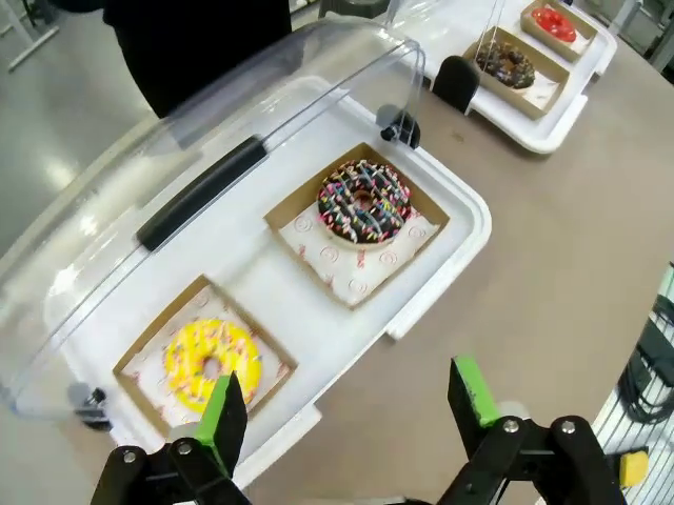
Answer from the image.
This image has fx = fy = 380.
Operator: What depth does the camera see the yellow donut located at <210, 363> at? Use a full sentence.
Robot: In this image, the depth of the yellow donut located at <210, 363> is roughly 34.1 centimetres.
Operator: What depth does the camera see the sprinkled chocolate donut located at <362, 200> at? Use a full sentence.
Robot: In this image, the depth of the sprinkled chocolate donut located at <362, 200> is roughly 37.0 centimetres.
Operator: What depth does the camera see the spot at <268, 119> at? Use a full sentence.
Robot: In this image, the depth of the spot at <268, 119> is roughly 22.6 centimetres.
Operator: What depth does the camera see the spot at <196, 467> at? Use a full sentence.
Robot: In this image, the depth of the spot at <196, 467> is roughly 8.2 centimetres.
Operator: What depth does the camera see the spot at <665, 253> at? Use a full sentence.
Robot: In this image, the depth of the spot at <665, 253> is roughly 40.6 centimetres.
Operator: What depth does the camera see the spot at <365, 214> at? Use a full sentence.
Robot: In this image, the depth of the spot at <365, 214> is roughly 36.5 centimetres.
Operator: Next, the distance between the yellow donut located at <210, 363> and the sprinkled chocolate donut located at <362, 200>. Use a full sentence.
Robot: As the crow flies, the yellow donut located at <210, 363> to the sprinkled chocolate donut located at <362, 200> is 21.7 centimetres.
